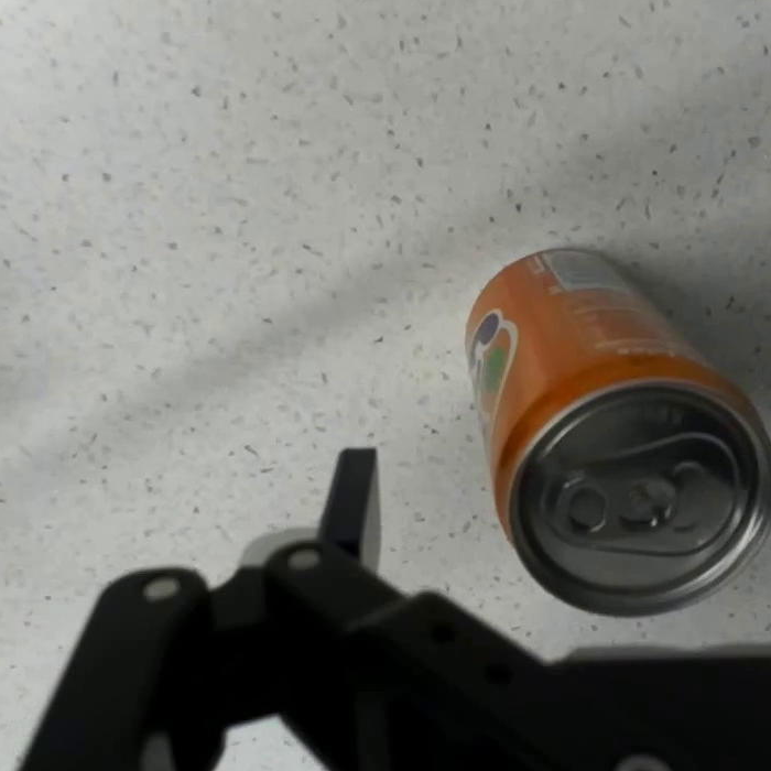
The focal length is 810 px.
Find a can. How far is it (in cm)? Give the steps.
Position in the image: (630, 452)
Edges: (506, 534), (691, 347)
Span in the image = √((691 - 506)² + (534 - 347)²) = 263 px
Physical span ≈ 5.3 cm
Depth = focal length × physical span / span in the image = 810 × 5.3 / 263 = 16.3 cm
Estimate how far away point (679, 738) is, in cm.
8.3
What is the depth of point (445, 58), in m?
0.220
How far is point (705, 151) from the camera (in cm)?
23.3
